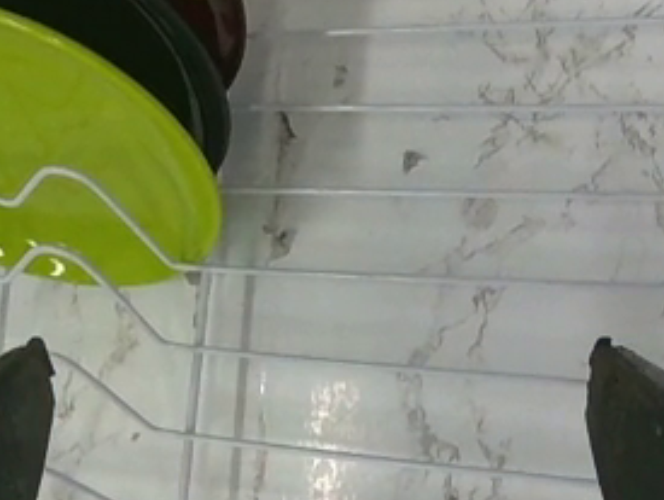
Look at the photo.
(1) Report the depth value at pixel 491,404. No need to be exact. Say it as you would aloud.
Solution: Thirty-three centimetres
(2) Find the depth of pixel 211,332. No need to be exact. Say it as you would aloud.
Solution: Thirty-six centimetres
(3) Camera-to-pixel 109,201 range? No need to be exact. Say it as you would aloud.
Solution: Thirty centimetres
(4) Measured from the camera, is pixel 20,18 farther than pixel 609,221? (yes/no)
Solution: No
(5) For this image, is pixel 397,259 less than 16 centimetres away from the camera? (yes/no)
Solution: No
